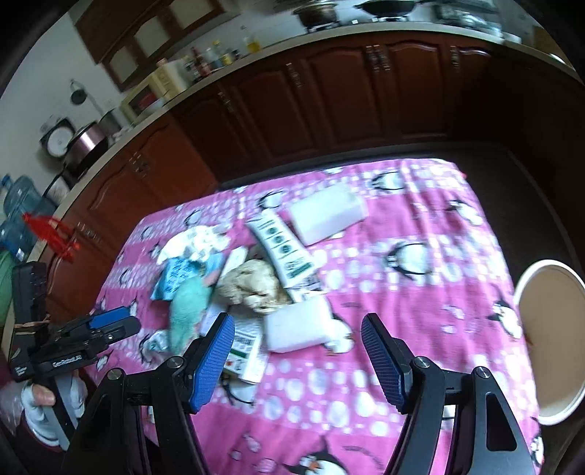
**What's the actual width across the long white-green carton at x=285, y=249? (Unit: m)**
About 0.036 metres.

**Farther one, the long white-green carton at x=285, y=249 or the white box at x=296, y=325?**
The long white-green carton.

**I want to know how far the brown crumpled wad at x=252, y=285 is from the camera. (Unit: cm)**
About 20.0 centimetres.

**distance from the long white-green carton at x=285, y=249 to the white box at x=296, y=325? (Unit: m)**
About 0.076 metres.

